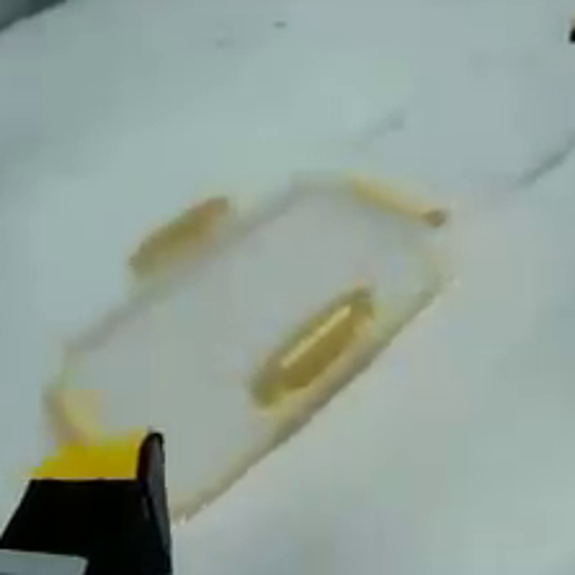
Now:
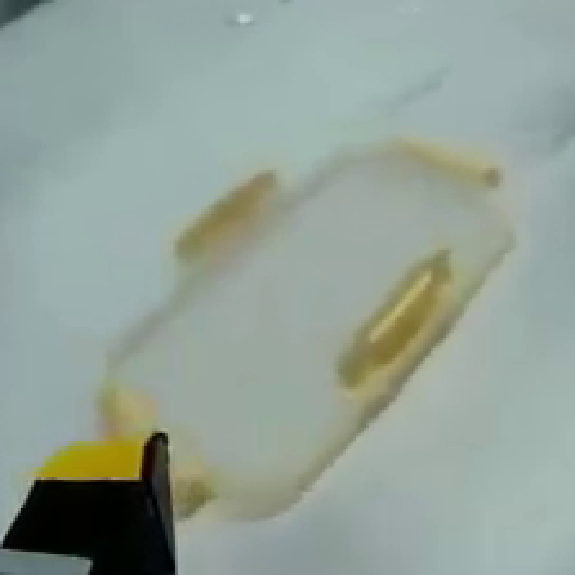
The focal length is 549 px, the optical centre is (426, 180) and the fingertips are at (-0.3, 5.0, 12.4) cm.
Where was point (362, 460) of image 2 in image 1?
[274, 476]
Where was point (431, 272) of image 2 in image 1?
[351, 307]
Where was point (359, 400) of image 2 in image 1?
[274, 420]
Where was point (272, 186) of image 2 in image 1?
[224, 211]
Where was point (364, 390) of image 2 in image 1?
[279, 411]
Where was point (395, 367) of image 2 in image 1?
[311, 392]
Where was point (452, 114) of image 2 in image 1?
[411, 153]
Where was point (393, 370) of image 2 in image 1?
[309, 394]
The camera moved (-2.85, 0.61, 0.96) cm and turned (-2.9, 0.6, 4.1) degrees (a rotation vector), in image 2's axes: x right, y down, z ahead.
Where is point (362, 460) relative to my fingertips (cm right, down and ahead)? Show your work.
Same point in image 1: (274, 476)
Lens distortion: too large to triangulate
Depth ≈ 16.7 cm
Right of the camera ≈ -2.2 cm
Down from the camera ≈ 9.4 cm
From the fingertips = (right, down, depth) − fingertips = (-2.2, 9.4, 16.7) − (-0.3, 5.0, 12.4) = (-1.9, 4.4, 4.3) cm
Between the fingers? no
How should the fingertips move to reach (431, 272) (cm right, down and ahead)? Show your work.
Same point in image 1: (351, 307)
Lens distortion: small
Corrected for the turn = (351, 307) rotated by (2.9, -0.6, -4.1) degrees = (354, 283)
Shift in x = 354 − 431 = -77 px
Pixels from centre = 354 − 426 = -72 px
Depth = (focal length × move right − pixels from centre × move ahead) / shift = (549 × (-2.85) − (-72) × 0.96) / (-77) = (-1564.65 − (-69.12)) / (-77) = -1495.53 / (-77) = 19.4 cm
Right of the camera = (x − centre x) × depth / focal length = (431 − 426) × 19.4 / 549 = 0.2 cm
Down from the camera = (y − centre y) × depth / focal length = (272 − 180) × 19.4 / 549 = 3.3 cm
From the fingertips = (right, down, depth) − fingertips = (0.2, 3.3, 19.4) − (-0.3, 5.0, 12.4) = (0.5, -1.7, 7.0) cm
Between the fingers? no
